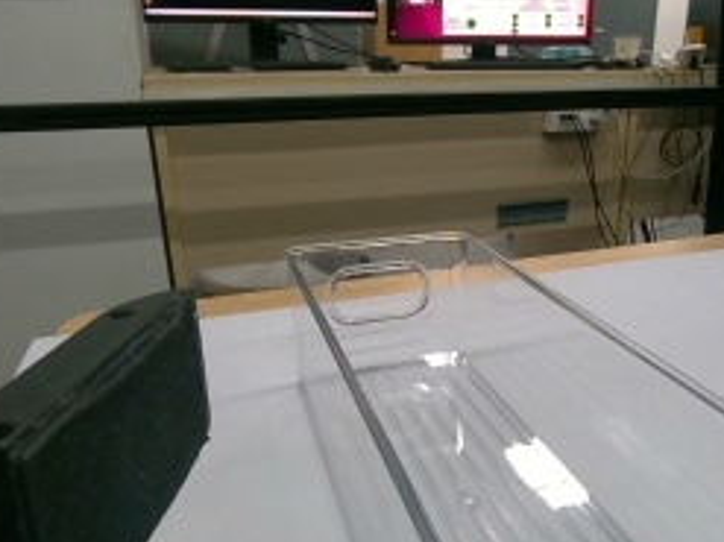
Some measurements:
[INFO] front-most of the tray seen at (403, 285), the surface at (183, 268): The tray seen at (403, 285)
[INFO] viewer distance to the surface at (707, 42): 1894 mm
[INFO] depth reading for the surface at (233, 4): 1695 mm
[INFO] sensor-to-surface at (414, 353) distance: 357 mm
